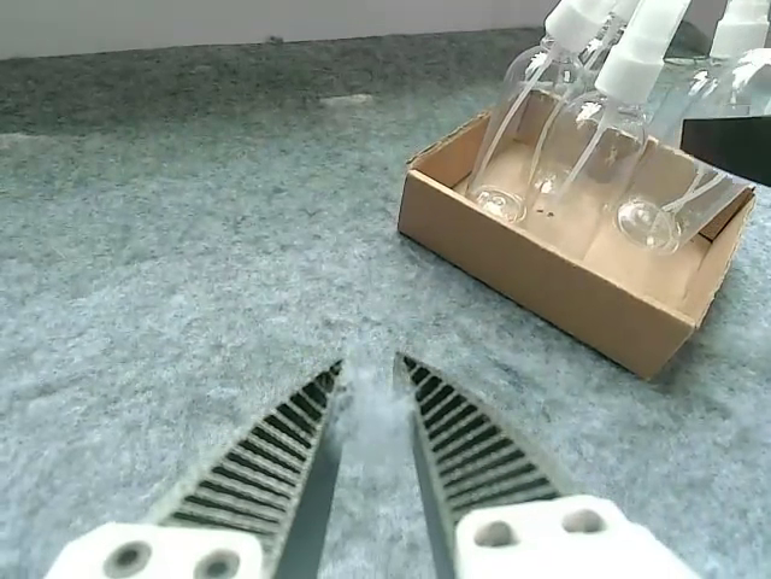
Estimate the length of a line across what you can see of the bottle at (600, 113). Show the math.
Actual size ~ 3.7 cm
Endpoints: (572, 100), (646, 135)
Apparent size = sqrt((646 - 572)**2 + (135 - 100)**2) = 82 px
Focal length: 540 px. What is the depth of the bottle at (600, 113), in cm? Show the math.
Depth = focal length * actual size / apparent size = 540 * 3.7 / 82 = 24.4 cm
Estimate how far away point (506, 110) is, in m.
0.301
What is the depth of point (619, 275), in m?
0.312
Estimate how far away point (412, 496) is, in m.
0.207
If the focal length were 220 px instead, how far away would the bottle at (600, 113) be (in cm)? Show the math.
Depth = focal length * actual size / apparent size = 220 * 3.7 / 82 = 9.9 cm
